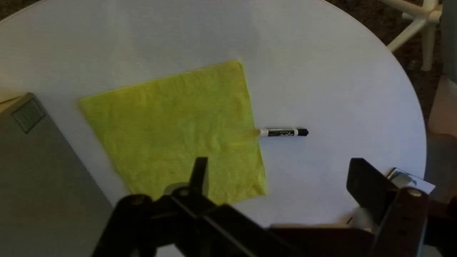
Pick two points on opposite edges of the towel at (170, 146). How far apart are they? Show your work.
Physical size ≈ 32.4 cm
Edges: (111, 162), (254, 126)
Size in the image = √((254 - 111)² + (162 - 126)²) = 147 px
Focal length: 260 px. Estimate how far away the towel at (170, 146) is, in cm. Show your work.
Depth = focal length × physical size / size in the image = 260 × 32.4 / 147 = 57.3 cm
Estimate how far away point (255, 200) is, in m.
0.703
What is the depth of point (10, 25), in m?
0.425
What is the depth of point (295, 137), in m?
0.629
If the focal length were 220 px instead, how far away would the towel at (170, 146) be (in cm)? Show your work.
Depth = focal length × physical size / size in the image = 220 × 32.4 / 147 = 48.5 cm
